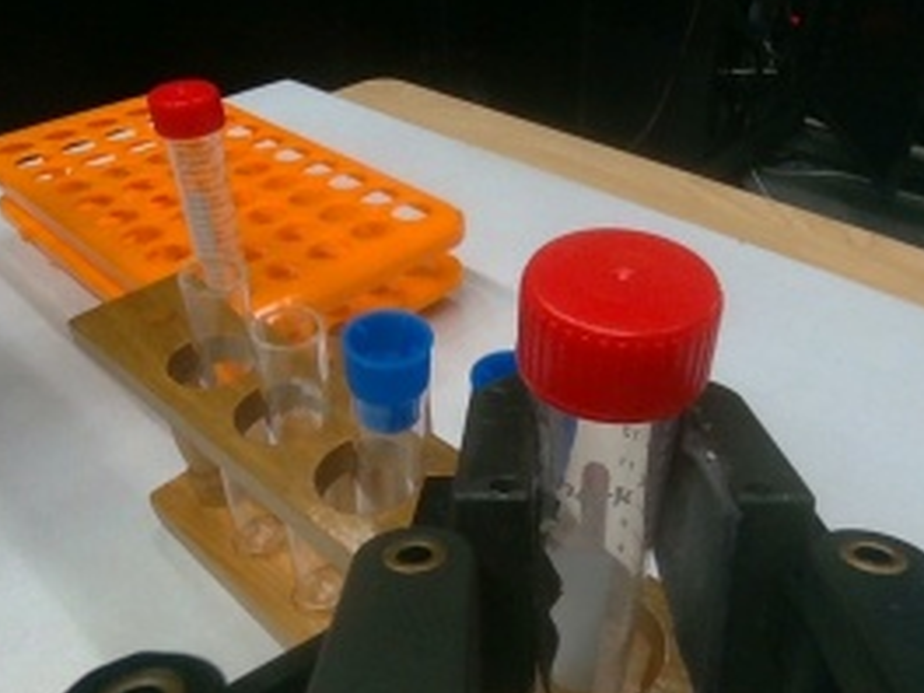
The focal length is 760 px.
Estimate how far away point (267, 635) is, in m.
0.226
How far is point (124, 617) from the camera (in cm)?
23.1
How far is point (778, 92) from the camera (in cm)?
183.0
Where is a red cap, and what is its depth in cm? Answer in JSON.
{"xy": [621, 292], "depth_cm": 6.6}
